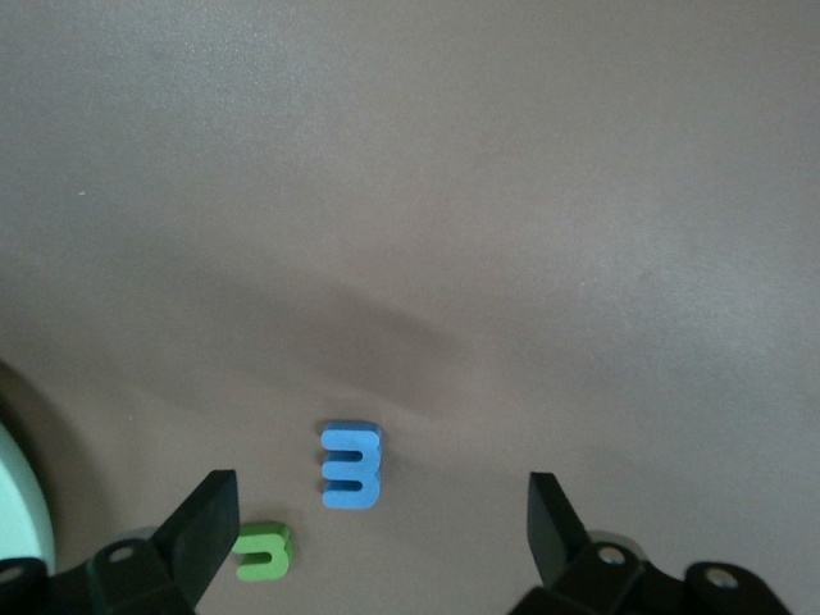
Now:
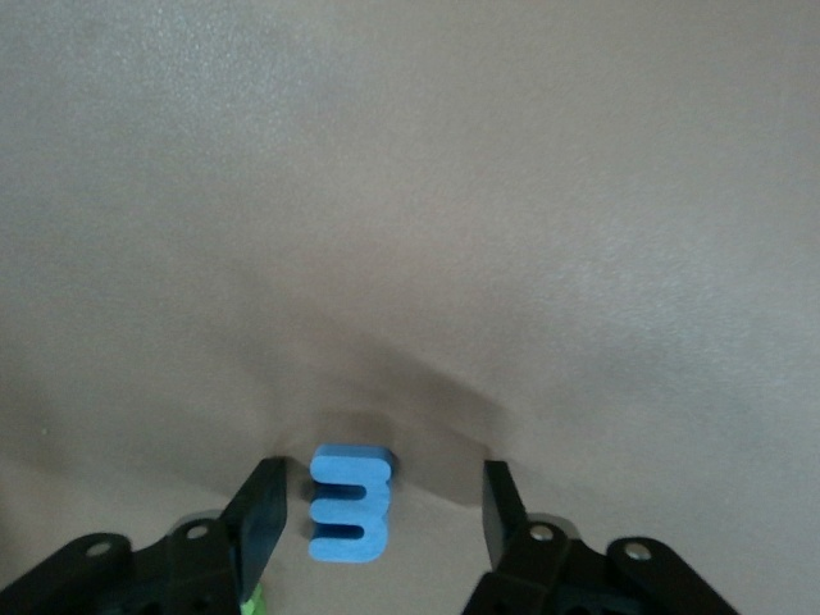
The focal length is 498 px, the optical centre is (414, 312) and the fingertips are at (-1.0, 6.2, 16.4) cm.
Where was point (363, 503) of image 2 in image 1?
[360, 464]
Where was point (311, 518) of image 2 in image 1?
[323, 476]
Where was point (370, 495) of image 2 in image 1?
[365, 458]
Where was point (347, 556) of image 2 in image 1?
[352, 504]
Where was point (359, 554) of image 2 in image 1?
[360, 502]
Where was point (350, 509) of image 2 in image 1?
[351, 469]
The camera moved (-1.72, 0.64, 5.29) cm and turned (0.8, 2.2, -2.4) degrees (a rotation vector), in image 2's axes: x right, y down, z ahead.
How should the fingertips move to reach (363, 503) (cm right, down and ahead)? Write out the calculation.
Match in image 1: (360, 464)
Lens distortion: small
Without the rotation = (360, 464) rotated by (-0.8, -2.2, 2.4) degrees = (334, 470)
Disparity in y = 470 − 503 = -33 px
Pixels from centre = 470 − 312 = 158 px
Depth = (focal length × move down − pixels from centre × move ahead) ÷ disparity = (498 × 0.64 − 158 × 5.29) ÷ (-33) = (318.72 − 835.82) ÷ (-33) = -517.1 ÷ (-33) = 15.7 cm
Right of the camera = (x − centre x) × depth ÷ focal length = (363 − 414) × 15.7 ÷ 498 = -1.6 cm
Down from the camera = (y − centre y) × depth ÷ focal length = (503 − 312) × 15.7 ÷ 498 = 6.0 cm
Offset = (right, down, depth) − fingertips = (-1.6, 6.0, 15.7) − (-1.0, 6.2, 16.4) = (-0.6, -0.2, -0.7) cm
Between the fingers? yes
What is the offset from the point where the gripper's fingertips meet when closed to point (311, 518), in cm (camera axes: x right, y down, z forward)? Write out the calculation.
Match in image 1: (323, 476)
Lens distortion: small
Without the rotation = (323, 476) rotated by (-0.8, -2.2, 2.4) degrees = (296, 481)
Disparity in y = 481 − 518 = -37 px
Pixels from centre = 481 − 312 = 169 px
Depth = (focal length × move down − pixels from centre × move ahead) ÷ disparity = (498 × 0.64 − 169 × 5.29) ÷ (-37) = (318.72 − 894.01) ÷ (-37) = -575.29 ÷ (-37) = 15.5 cm
Right of the camera = (x − centre x) × depth ÷ focal length = (311 − 414) × 15.5 ÷ 498 = -3.2 cm
Down from the camera = (y − centre y) × depth ÷ focal length = (518 − 312) × 15.5 ÷ 498 = 6.4 cm
Offset = (right, down, depth) − fingertips = (-3.2, 6.4, 15.5) − (-1.0, 6.2, 16.4) = (-2.2, 0.2, -0.9) cm
Between the fingers? maybe
